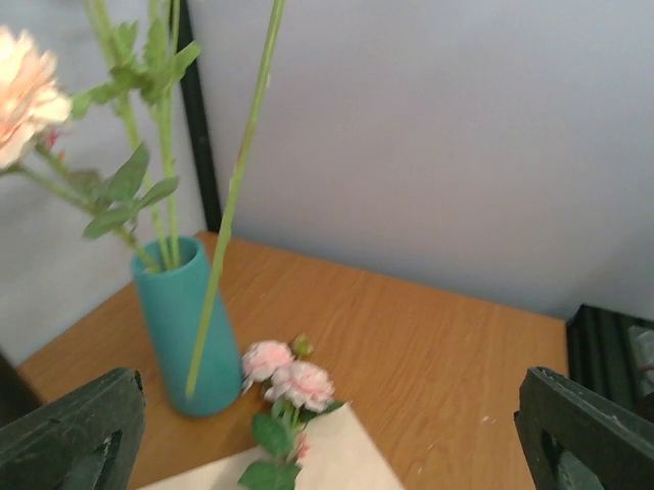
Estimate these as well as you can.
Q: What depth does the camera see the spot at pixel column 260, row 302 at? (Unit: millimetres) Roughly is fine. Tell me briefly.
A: Roughly 662mm from the viewpoint.
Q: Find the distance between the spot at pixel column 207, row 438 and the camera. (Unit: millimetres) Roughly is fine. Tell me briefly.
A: Roughly 463mm.
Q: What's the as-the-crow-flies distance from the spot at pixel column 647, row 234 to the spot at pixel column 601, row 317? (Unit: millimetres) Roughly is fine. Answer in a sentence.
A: The distance is about 145mm.
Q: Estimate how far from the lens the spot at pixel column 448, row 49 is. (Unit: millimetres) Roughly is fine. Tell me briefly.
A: Maybe 543mm.
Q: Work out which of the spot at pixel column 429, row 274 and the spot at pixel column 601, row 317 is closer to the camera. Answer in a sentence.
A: That would be the spot at pixel column 601, row 317.
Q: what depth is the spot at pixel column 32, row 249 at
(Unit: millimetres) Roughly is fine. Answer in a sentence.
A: It's roughly 551mm from the lens.
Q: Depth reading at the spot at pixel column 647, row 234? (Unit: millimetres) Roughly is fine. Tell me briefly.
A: Roughly 550mm.
